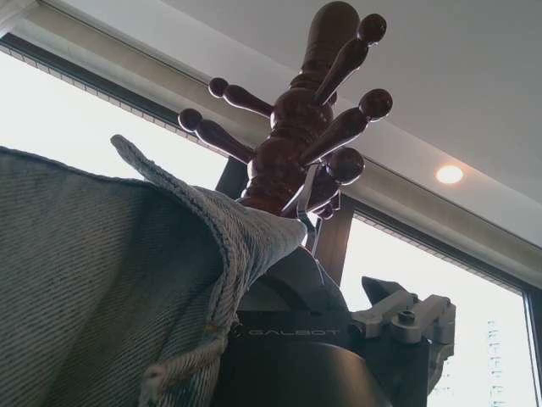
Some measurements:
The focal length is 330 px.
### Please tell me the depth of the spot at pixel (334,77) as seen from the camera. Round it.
15 inches

